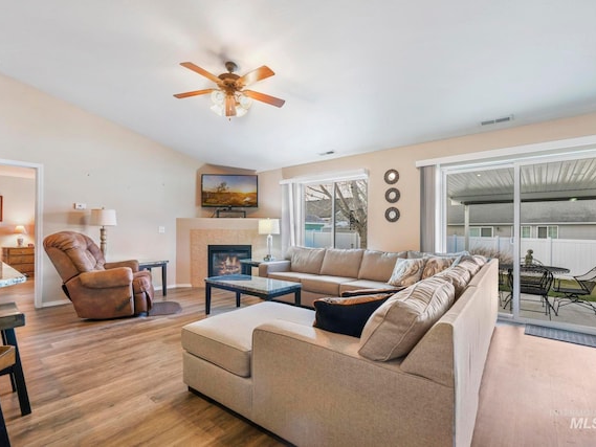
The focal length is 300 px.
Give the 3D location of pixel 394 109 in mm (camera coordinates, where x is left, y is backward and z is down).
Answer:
(-1100, -3509, -1308)

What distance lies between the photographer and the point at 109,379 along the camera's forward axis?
2.20 metres

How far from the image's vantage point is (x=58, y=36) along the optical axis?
2.95 meters

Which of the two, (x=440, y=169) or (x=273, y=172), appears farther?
(x=273, y=172)

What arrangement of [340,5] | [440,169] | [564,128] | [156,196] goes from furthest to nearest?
[156,196]
[440,169]
[564,128]
[340,5]

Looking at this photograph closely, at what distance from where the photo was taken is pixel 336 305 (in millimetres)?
1593

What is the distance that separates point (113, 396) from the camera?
1990mm

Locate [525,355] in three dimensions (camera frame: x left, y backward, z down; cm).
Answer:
(-205, -280, 119)

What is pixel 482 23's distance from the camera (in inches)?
87.5

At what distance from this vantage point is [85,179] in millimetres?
4555

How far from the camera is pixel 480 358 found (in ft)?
6.21

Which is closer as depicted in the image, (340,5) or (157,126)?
(340,5)

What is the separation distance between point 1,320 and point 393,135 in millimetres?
4250

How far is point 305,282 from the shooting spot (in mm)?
4161

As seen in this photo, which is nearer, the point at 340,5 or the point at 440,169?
the point at 340,5

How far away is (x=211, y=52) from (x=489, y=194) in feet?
12.4

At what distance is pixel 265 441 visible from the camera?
5.30 feet

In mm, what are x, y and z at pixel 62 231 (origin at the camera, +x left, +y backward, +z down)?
(3231, -4079, 114)

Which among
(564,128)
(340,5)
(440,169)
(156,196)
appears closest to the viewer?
(340,5)

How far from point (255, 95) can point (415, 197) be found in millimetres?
2672

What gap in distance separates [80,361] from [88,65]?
314cm

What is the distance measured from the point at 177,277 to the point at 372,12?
5.08 m

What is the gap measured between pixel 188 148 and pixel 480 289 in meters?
5.03
